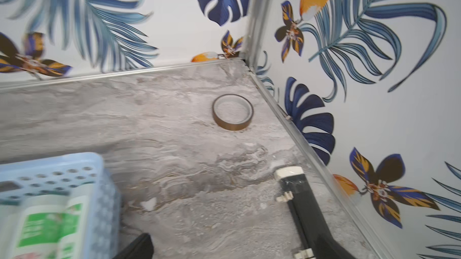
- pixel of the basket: column 66, row 166
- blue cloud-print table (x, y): blue cloud-print table not visible
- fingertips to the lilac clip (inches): not in frame
